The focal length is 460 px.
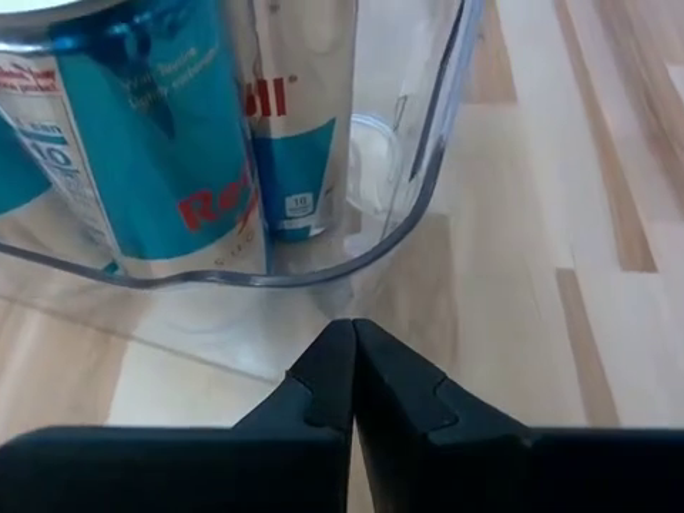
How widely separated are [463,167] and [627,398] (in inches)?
4.75

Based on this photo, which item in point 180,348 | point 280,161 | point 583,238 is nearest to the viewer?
point 280,161

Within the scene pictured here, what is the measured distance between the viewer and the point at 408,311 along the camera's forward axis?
193mm

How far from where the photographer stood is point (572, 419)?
6.87 inches

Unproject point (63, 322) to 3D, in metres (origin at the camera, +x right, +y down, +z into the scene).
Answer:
(-0.116, 0.028, 0.183)

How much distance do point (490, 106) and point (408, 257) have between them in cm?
10.8

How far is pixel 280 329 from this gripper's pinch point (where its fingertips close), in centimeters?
8.2

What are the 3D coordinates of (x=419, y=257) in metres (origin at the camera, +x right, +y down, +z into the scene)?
(0.034, 0.000, 0.206)

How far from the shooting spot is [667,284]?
8.06 inches

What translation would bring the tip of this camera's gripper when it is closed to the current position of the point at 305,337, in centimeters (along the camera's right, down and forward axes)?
(-1.7, 1.2, 7.6)

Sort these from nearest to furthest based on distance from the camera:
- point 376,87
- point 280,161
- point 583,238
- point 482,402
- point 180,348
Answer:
point 482,402
point 280,161
point 180,348
point 583,238
point 376,87

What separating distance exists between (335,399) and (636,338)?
6.79 inches

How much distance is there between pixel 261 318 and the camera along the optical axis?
18.8 cm

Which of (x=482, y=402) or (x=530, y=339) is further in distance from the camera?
(x=530, y=339)

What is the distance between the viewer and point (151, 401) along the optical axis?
16.9 cm

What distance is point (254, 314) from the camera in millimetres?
189

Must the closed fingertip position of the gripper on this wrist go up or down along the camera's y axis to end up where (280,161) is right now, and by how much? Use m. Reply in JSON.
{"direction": "up", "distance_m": 0.051}

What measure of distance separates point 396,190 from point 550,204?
7.2 centimetres

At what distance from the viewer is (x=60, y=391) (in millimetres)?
169

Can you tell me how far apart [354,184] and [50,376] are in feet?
0.51

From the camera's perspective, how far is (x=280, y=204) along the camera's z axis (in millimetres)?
169

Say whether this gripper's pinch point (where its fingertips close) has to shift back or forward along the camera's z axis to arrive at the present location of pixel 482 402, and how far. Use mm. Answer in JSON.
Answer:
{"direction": "back", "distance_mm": 42}

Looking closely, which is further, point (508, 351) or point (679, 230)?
point (679, 230)

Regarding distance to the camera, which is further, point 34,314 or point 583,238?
point 583,238

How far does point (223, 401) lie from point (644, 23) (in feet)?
1.08

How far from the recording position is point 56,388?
170mm

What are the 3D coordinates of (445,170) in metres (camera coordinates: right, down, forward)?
(0.050, -0.042, 0.232)
